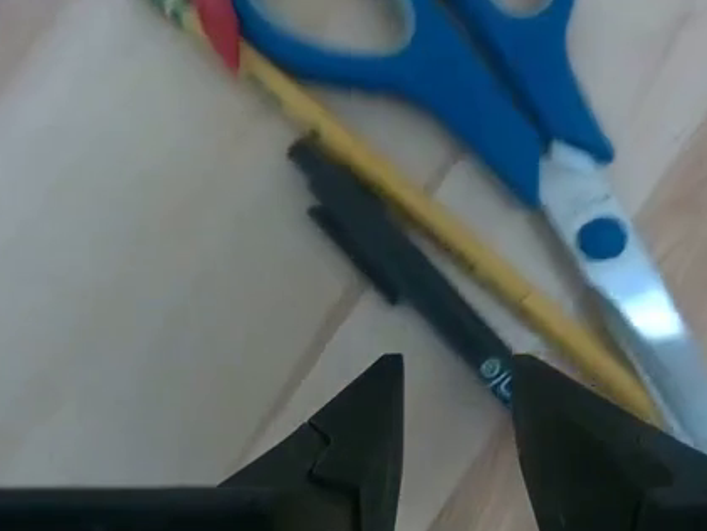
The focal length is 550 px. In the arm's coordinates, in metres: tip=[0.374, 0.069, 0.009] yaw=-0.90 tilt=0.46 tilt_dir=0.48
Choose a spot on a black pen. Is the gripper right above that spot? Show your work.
Black pen: pixel (403, 279)
Spot straight below the gripper: (444, 370)
Offset right in the image ≈ -0.010 m
Offset up in the image ≈ 0.021 m
Image right, in the arm's axes = (cos(yaw), sin(yaw)) = (cos(-0.90), sin(-0.90)) = (0.622, -0.783)
Image up, in the arm's axes = (-sin(yaw), cos(yaw)) = (0.783, 0.622)
Move = offset right × image right + offset up × image up = -0.010 × (0.622, -0.783) + 0.021 × (0.783, 0.622) = (0.010, 0.021) m
New position = tip + move = (0.374, 0.069) + (0.010, 0.021) = (0.384, 0.090) m
Length of the move = √(0.010² + 0.021²) = 0.023 m
Lined up (within 0.02 m)? 0.023 ≥ 0.02, so no
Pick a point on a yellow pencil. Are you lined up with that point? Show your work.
Yellow pencil: pixel (427, 224)
Spot straight below the gripper: (444, 370)
Offset right in the image ≈ -0.004 m
Offset up in the image ≈ 0.034 m
Image right, in the arm's axes = (cos(yaw), sin(yaw)) = (cos(-0.90), sin(-0.90)) = (0.622, -0.783)
Image up, in the arm's axes = (-sin(yaw), cos(yaw)) = (0.783, 0.622)
Move = offset right × image right + offset up × image up = -0.004 × (0.622, -0.783) + 0.034 × (0.783, 0.622) = (0.024, 0.024) m
New position = tip + move = (0.374, 0.069) + (0.024, 0.024) = (0.398, 0.093) m
Length of the move = √(0.024² + 0.024²) = 0.034 m
Lined up (within 0.02 m)? 0.034 ≥ 0.02, so no
